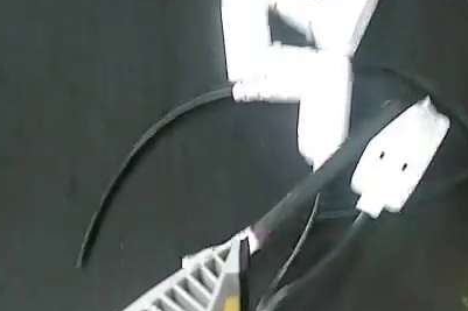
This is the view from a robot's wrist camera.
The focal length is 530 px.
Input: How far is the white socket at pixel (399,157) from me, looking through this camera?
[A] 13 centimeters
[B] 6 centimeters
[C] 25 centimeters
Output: C
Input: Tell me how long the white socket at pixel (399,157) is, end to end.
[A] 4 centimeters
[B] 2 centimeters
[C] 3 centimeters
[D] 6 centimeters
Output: D
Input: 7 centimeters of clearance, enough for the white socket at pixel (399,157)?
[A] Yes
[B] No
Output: A
